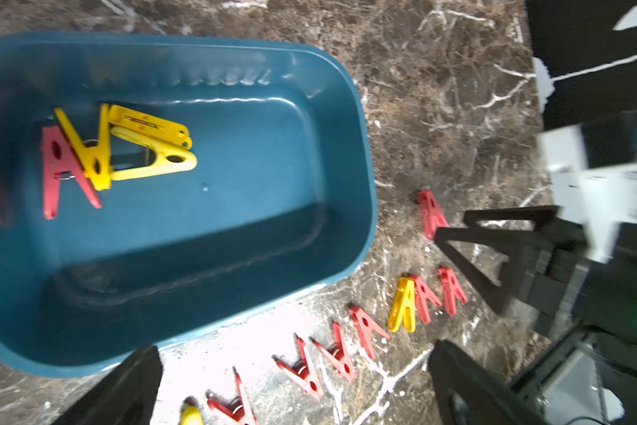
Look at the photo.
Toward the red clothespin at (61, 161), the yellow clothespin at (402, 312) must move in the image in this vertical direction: up.
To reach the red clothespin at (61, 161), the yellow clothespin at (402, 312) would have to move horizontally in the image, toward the left.
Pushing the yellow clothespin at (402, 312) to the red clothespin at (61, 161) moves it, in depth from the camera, closer
